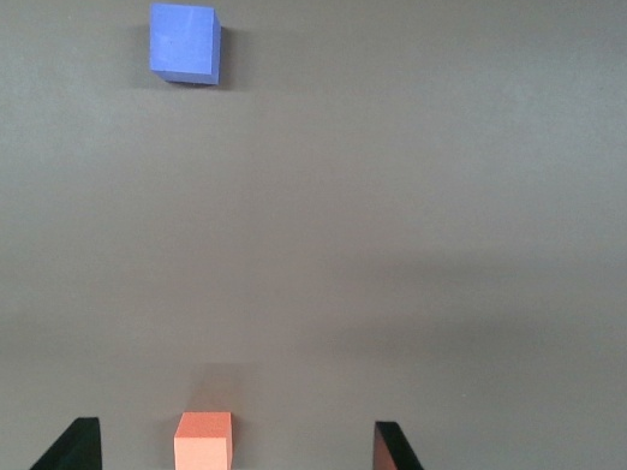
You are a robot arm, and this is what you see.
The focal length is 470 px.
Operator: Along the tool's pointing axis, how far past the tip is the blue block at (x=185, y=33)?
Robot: 30.5 cm
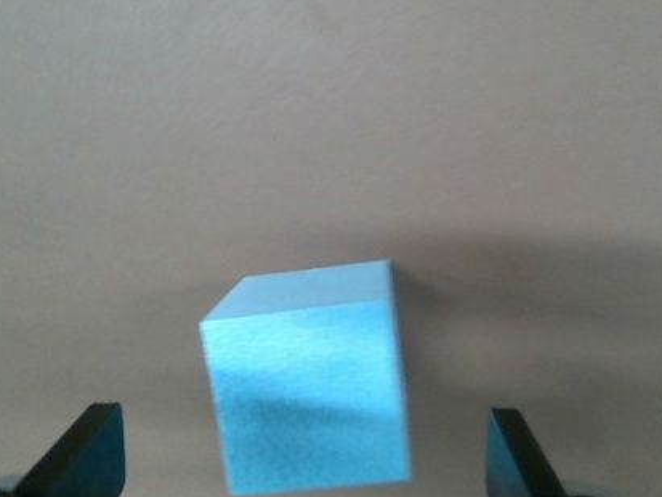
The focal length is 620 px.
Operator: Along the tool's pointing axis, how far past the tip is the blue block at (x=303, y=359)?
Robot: 2.0 cm
